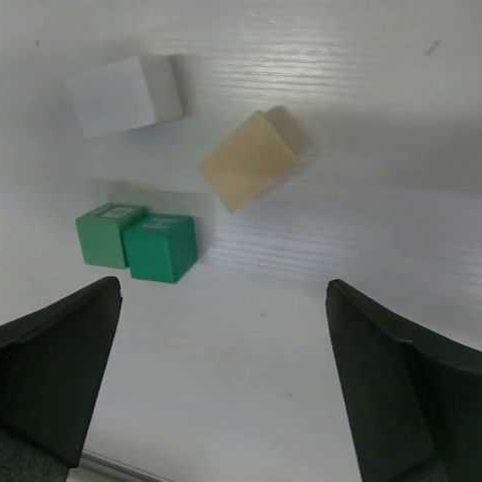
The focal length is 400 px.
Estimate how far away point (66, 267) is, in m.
0.282
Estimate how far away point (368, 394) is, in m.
0.103
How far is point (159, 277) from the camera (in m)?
0.217
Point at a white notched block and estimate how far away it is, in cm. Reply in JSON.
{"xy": [129, 94], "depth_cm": 18.0}
